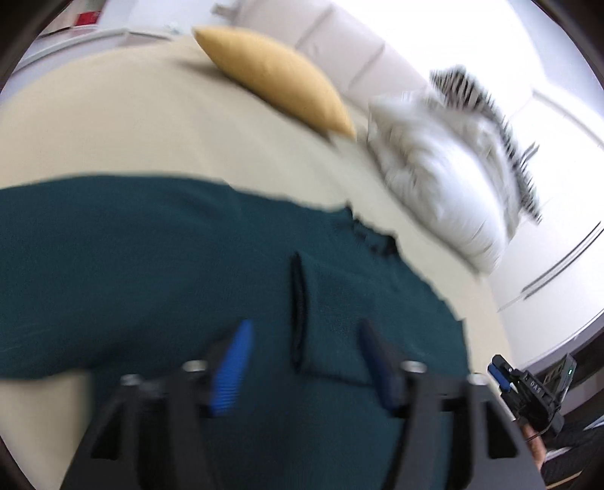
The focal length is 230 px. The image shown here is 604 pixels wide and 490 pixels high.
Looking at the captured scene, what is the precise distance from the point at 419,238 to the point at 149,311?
506 millimetres

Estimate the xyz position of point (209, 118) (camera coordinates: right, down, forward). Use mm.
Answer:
(-123, -188, 244)

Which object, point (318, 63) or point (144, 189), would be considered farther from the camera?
point (318, 63)

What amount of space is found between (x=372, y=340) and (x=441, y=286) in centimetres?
38.6

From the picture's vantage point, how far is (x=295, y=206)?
0.740ft

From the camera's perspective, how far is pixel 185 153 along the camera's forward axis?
0.184 meters

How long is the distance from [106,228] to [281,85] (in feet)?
1.476

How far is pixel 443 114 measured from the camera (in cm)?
51.1

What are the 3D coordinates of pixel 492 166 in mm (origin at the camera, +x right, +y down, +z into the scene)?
(547, -275, 461)

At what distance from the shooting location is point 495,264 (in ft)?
2.234

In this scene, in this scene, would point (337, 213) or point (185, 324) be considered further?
point (337, 213)

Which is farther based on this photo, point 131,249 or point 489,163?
point 489,163

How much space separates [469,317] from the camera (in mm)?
436

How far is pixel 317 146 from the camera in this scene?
403 mm

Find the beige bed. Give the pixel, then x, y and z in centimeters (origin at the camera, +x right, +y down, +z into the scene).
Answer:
(133, 124), at (-17.5, -14.1, 15.9)

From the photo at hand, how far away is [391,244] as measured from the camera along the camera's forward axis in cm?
31.8

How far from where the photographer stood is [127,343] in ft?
0.266

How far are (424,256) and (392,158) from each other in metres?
0.383

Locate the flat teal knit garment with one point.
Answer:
[151, 270]
